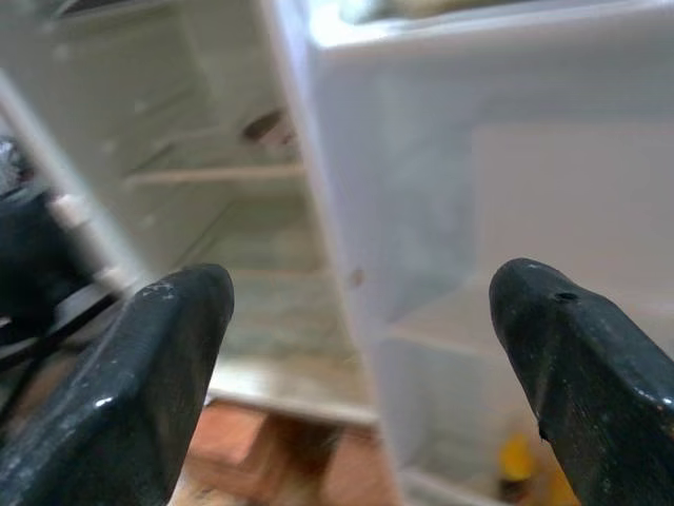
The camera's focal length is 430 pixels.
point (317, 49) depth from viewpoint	28.5 cm
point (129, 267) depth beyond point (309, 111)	37.4 cm
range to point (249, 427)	73.7 cm
